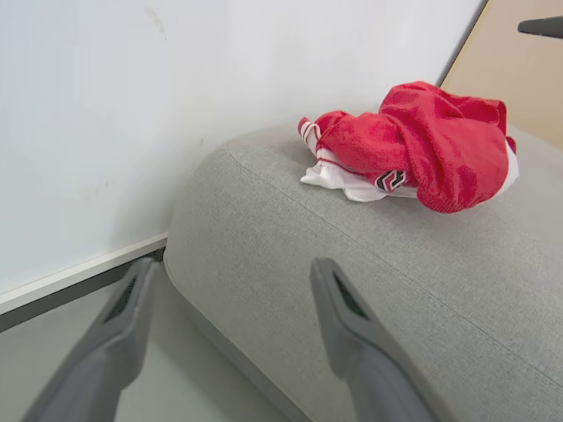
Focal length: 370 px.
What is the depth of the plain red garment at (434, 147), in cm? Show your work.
Real size ≈ 19.9 cm
Edge pixels: (317, 119), (509, 166)
Size in the image = √((509 − 317)² + (166 − 119)²) = 198 px
Depth = focal length × real size / size in the image = 370 × 19.9 / 198 = 37.2 cm
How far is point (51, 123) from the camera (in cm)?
42.4
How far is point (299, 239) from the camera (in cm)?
41.1
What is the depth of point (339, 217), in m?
0.406
